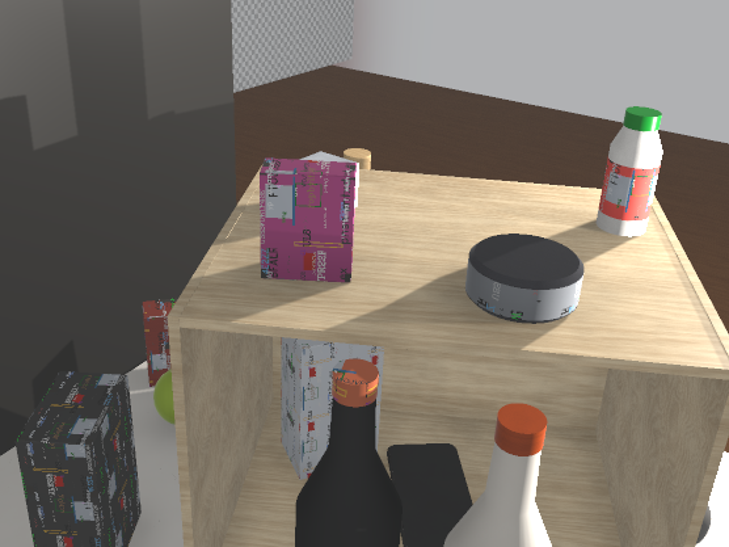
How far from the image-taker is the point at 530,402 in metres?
0.961

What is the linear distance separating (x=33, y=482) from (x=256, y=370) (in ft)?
0.832

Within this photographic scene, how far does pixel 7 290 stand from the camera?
2.958 ft

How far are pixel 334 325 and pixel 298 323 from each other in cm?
2.6

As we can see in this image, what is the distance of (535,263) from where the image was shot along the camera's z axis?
23.83 inches

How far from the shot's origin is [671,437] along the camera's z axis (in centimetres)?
68.1

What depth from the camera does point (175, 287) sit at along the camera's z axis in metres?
1.149

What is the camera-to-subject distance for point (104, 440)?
2.309ft

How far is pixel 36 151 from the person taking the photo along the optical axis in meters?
0.883

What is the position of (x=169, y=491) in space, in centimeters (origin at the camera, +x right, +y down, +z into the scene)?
(-20.0, 22.3, 86.6)

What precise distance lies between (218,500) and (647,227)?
46.1 centimetres

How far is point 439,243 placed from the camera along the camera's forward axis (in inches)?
27.89

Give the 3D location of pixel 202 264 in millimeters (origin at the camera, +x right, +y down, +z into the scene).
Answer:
(-126, -7, 654)

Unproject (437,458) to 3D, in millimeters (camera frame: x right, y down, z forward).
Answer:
(79, 199, 903)

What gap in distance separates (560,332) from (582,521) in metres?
0.336

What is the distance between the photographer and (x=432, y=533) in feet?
2.647
